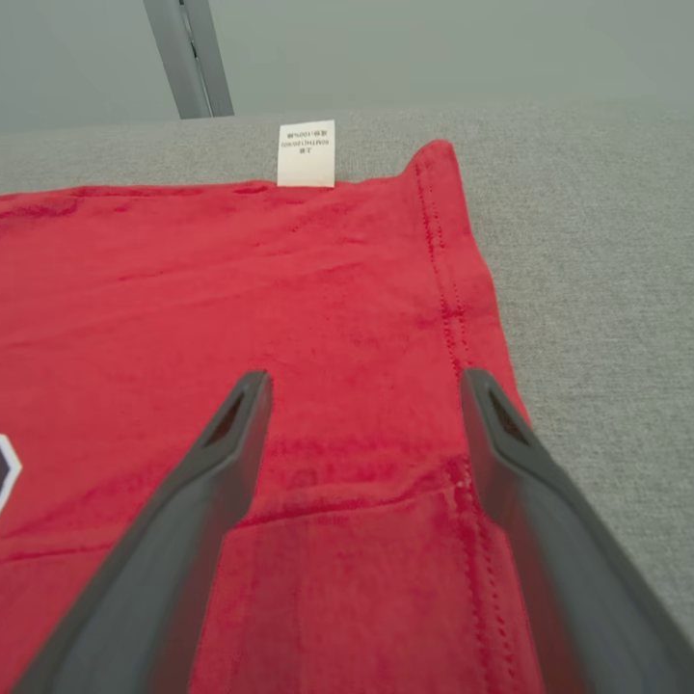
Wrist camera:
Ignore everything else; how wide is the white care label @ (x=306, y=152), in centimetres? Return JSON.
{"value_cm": 2.6}

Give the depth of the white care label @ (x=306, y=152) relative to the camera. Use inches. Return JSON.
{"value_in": 8.6}

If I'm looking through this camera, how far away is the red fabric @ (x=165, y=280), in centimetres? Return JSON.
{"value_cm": 18.4}

